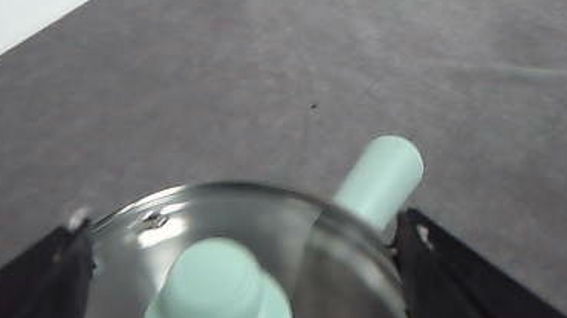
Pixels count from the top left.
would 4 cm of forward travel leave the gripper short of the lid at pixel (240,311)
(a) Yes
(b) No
(a) Yes
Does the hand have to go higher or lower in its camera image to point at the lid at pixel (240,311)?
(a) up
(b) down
(b) down
